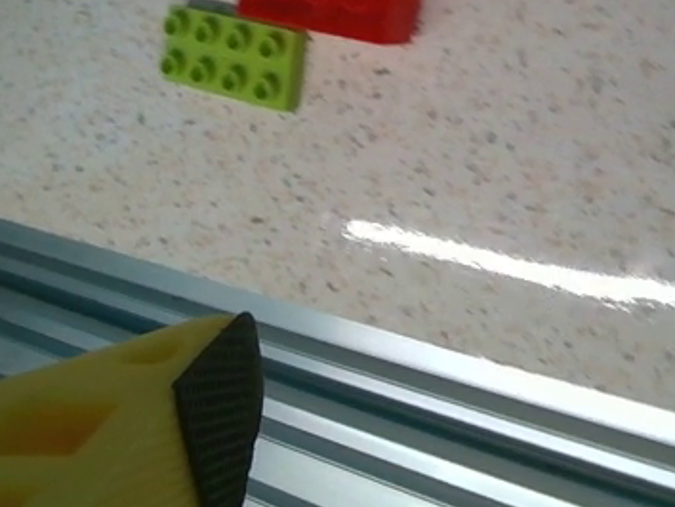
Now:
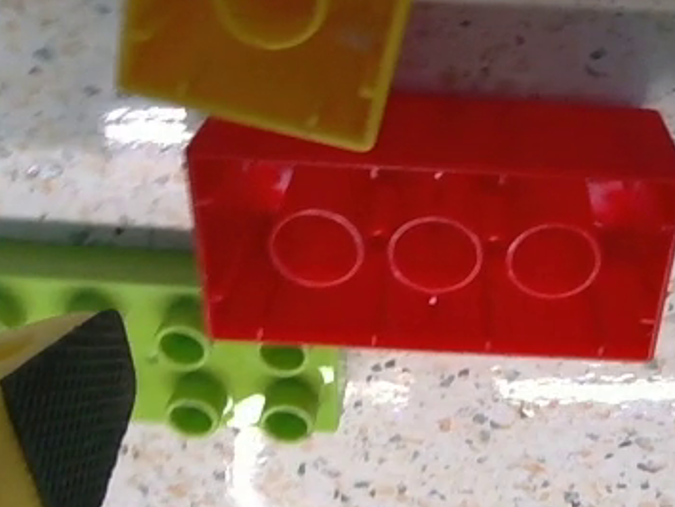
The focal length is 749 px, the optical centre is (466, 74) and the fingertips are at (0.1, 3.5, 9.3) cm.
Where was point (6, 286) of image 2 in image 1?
[185, 11]
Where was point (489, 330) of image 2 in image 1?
[335, 24]
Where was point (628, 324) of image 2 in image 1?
[379, 26]
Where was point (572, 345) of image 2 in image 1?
[363, 34]
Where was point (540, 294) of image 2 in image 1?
[351, 8]
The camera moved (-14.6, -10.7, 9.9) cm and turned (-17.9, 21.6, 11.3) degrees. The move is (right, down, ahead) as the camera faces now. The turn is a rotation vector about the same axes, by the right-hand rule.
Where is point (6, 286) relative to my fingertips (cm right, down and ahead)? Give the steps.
In image 1: (185, 11)
Lens distortion: small
With the camera's turn undone = (185, 11) rotated by (17.9, -21.6, -11.3) degrees = (-295, -180)
Parallax in y = -180 - 286 = -466 px
Pixels from centre = -180 - 74 = -254 px
Depth = (focal length * move down - pixels from centre * move ahead) / parallax = (749 * (-10.7) - (-254) * 9.9) / (-466) = (-8014.3 - (-2514.6)) / (-466) = -5499.7 / (-466) = 11.8 cm
Right of the camera = (x - centre x) * depth / focal length = (6 - 466) * 11.8 / 749 = -7.2 cm
Down from the camera = (y - centre y) * depth / focal length = (286 - 74) * 11.8 / 749 = 3.3 cm
Offset = (right, down, depth) - fingertips = (-7.2, 3.3, 11.8) - (0.1, 3.5, 9.3) = (-7.3, -0.2, 2.5) cm
Between the fingers? no
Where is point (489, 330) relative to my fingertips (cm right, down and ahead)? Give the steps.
In image 1: (335, 24)
Lens distortion: small
With the camera's turn undone = (335, 24) rotated by (17.9, -21.6, -11.3) degrees = (-55, -188)
Parallax in x = -55 - 489 = -544 px
Pixels from centre = -55 - 466 = -521 px
Depth = (focal length * move right - pixels from centre * move ahead) / parallax = (749 * (-14.6) - (-521) * 9.9) / (-544) = (-10935.4 - (-5157.9)) / (-544) = -5777.5 / (-544) = 10.6 cm
Right of the camera = (x - centre x) * depth / focal length = (489 - 466) * 10.6 / 749 = 0.3 cm
Down from the camera = (y - centre y) * depth / focal length = (330 - 74) * 10.6 / 749 = 3.6 cm
Offset = (right, down, depth) - fingertips = (0.3, 3.6, 10.6) - (0.1, 3.5, 9.3) = (0.2, 0.1, 1.3) cm
Between the fingers? maybe
